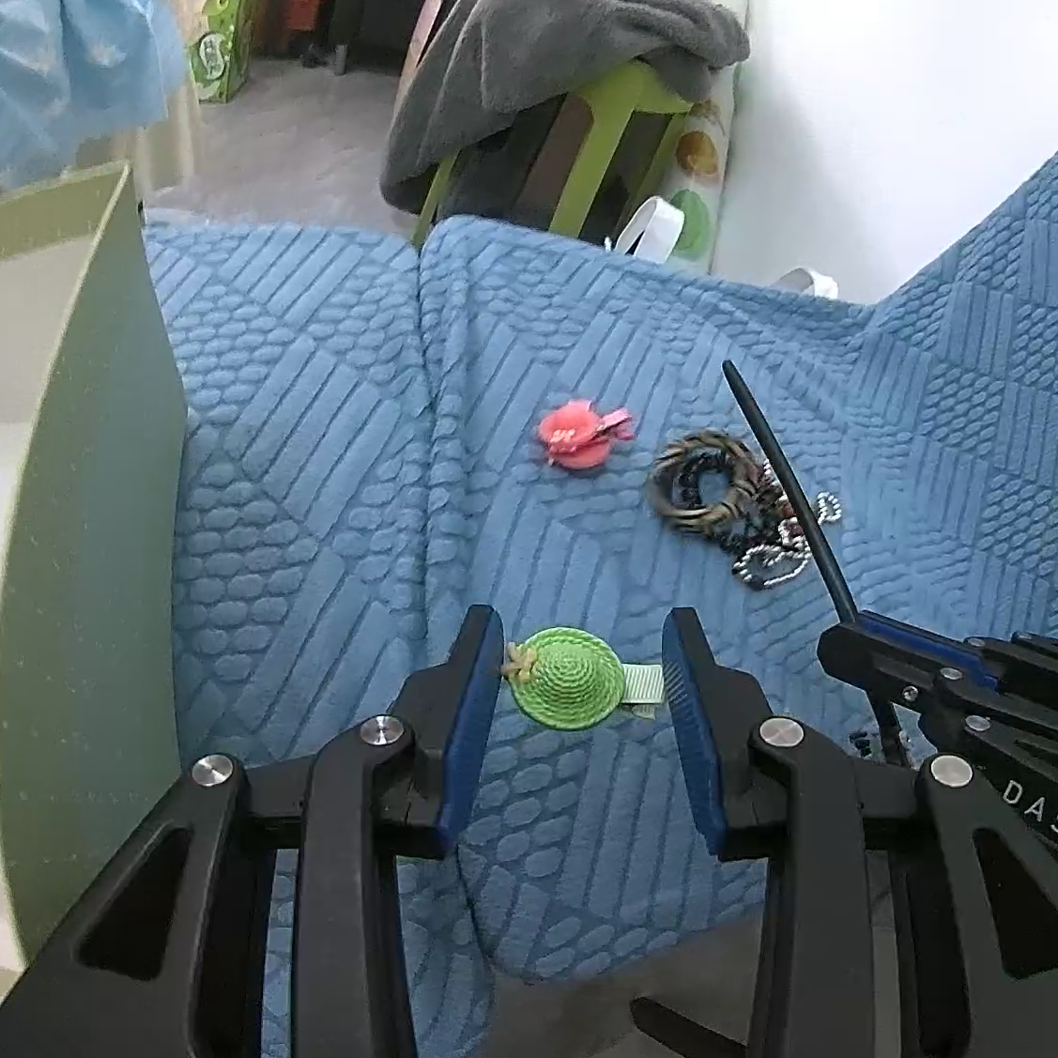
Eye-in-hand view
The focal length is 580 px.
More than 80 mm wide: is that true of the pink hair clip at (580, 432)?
Nope
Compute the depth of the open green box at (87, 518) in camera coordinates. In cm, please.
It's roughly 8.7 cm from the lens.
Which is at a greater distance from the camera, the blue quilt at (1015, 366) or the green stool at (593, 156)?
The green stool is further.
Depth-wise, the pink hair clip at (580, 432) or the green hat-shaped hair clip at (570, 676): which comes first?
I'd say the green hat-shaped hair clip.
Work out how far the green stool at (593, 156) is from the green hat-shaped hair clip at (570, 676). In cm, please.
Best guess: 67.6 cm.
